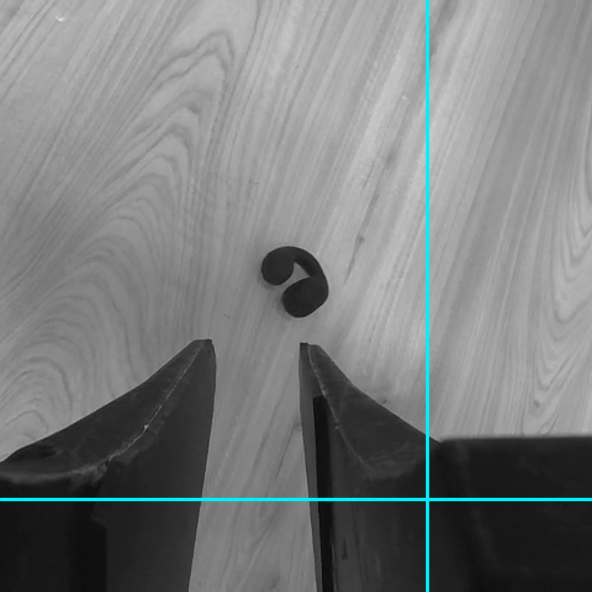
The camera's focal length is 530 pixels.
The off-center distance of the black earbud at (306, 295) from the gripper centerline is 0.016 metres to the right.
